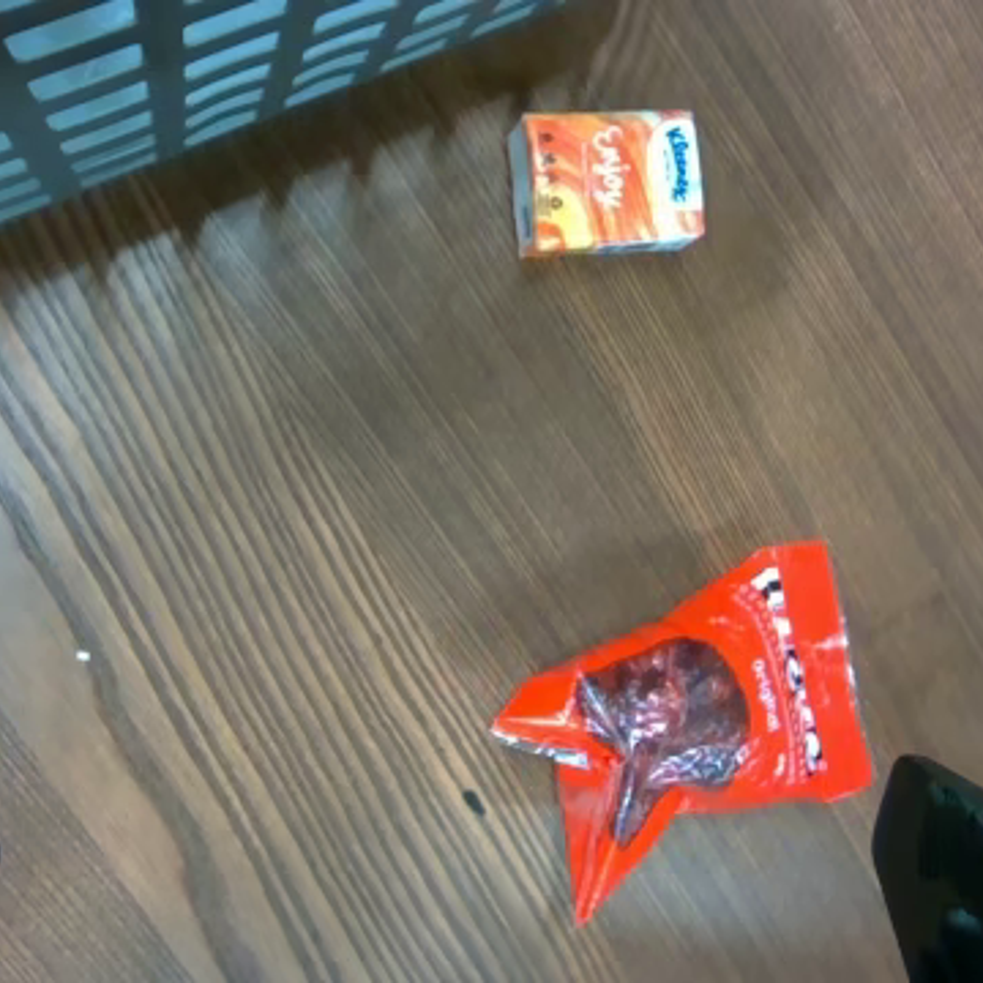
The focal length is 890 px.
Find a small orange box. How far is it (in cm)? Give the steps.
Position in the image: (607, 165)
Opposite edges: (513, 186), (699, 178)
Size in pixels = √((699 − 513)² + (186 − 178)²) = 186 px
Real size ≈ 7.6 cm
Distance from the camera = focal length × real size / size in pixels = 890 × 7.6 / 186 = 36.4 cm
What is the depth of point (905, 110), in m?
0.408
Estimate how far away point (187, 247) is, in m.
0.338
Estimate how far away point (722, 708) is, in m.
0.343
